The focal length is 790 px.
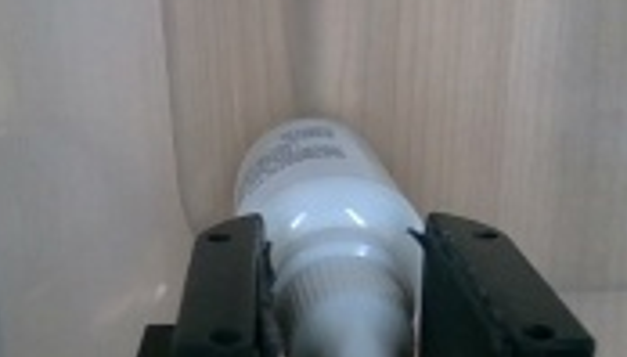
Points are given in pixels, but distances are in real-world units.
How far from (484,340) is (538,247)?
0.334 ft

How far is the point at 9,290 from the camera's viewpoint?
7.02 inches

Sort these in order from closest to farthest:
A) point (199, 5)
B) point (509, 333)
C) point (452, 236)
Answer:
point (509, 333), point (452, 236), point (199, 5)

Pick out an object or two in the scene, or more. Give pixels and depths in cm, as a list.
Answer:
- bottle [333,265]: 9.5 cm

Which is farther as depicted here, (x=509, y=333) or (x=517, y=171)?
(x=517, y=171)

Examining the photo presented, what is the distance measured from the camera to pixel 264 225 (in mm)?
111

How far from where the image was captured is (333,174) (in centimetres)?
11.6

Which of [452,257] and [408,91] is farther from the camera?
[408,91]

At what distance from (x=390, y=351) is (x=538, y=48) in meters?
0.09

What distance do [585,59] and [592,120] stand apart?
0.01 meters

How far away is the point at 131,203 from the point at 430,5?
7.6 centimetres

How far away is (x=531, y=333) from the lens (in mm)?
74

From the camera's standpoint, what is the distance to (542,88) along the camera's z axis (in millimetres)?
163

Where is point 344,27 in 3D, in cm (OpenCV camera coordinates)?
(0.6, -3.0, 16.1)

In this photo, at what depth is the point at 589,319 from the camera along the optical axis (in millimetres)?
176

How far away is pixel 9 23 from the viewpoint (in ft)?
0.53

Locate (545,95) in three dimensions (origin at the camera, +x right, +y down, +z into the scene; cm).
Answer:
(4.7, -1.7, 16.4)

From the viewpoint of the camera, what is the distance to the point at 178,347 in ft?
0.24
